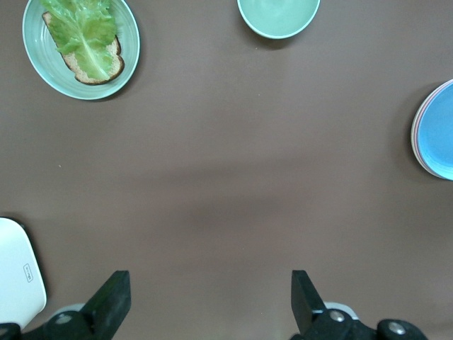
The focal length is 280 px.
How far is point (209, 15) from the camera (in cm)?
48.7
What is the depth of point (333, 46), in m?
0.501
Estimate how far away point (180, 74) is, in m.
0.509
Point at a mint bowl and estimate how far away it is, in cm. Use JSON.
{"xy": [277, 15], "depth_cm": 47.6}
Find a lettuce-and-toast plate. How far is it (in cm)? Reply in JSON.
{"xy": [81, 44], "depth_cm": 46.3}
